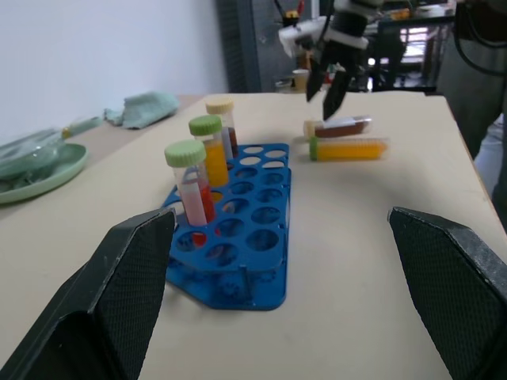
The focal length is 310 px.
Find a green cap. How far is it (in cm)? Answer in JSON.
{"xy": [185, 153], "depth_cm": 25.1}
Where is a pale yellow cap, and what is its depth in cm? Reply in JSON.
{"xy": [219, 106], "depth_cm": 37.5}
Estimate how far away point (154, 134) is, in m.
0.672
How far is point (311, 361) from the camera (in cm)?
20.8
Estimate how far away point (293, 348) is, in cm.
21.8
